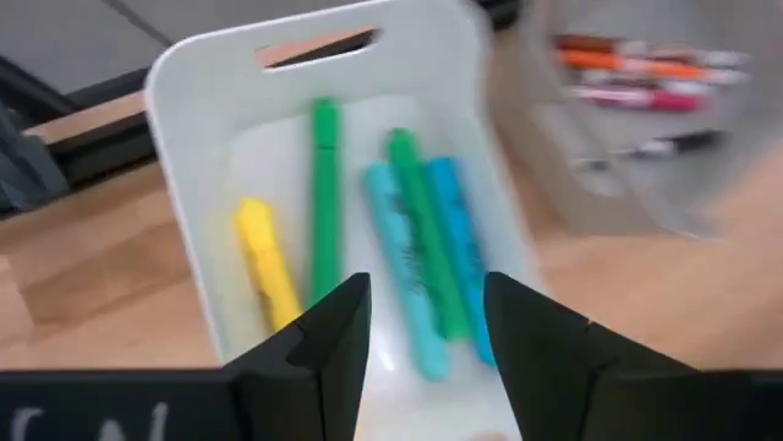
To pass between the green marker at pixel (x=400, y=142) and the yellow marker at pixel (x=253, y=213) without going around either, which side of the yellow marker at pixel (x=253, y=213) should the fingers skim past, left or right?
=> right
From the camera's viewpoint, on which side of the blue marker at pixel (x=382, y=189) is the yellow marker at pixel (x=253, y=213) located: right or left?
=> left
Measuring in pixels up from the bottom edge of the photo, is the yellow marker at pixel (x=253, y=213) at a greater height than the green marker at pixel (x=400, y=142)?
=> no
